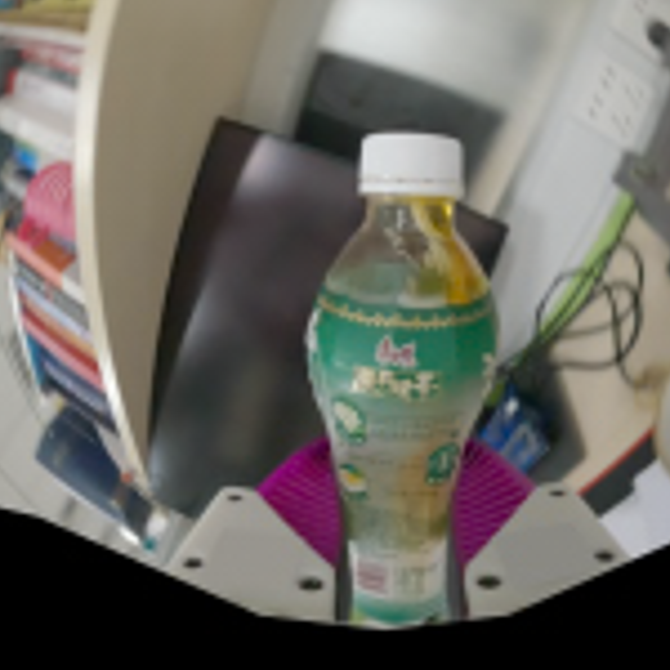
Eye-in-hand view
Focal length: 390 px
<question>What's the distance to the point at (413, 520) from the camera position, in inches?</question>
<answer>4.7 in</answer>
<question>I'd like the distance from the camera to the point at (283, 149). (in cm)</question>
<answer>34.2 cm</answer>
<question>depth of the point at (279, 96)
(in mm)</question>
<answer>369 mm</answer>
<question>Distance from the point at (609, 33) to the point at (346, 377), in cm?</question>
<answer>42.4 cm</answer>
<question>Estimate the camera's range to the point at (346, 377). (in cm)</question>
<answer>10.0 cm</answer>
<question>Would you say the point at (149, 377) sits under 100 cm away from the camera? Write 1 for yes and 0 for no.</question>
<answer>1</answer>
